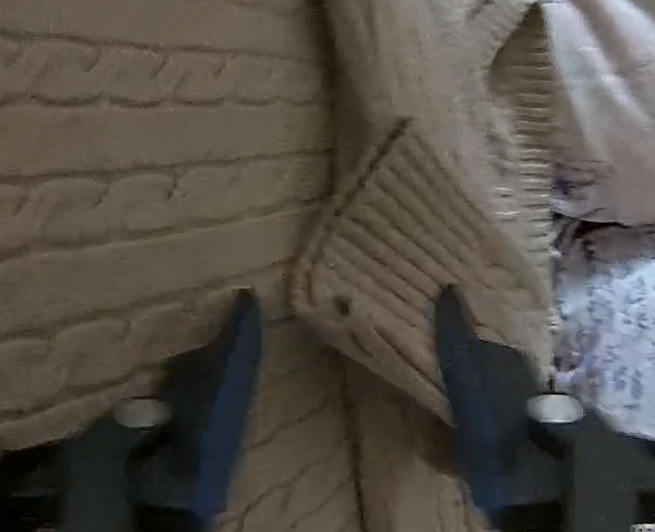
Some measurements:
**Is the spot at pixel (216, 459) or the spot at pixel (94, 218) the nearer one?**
The spot at pixel (216, 459).

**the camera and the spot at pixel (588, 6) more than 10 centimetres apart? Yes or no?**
Yes.

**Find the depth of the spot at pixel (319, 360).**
17.9 centimetres.

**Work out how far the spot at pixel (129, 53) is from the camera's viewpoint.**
12.7 centimetres.

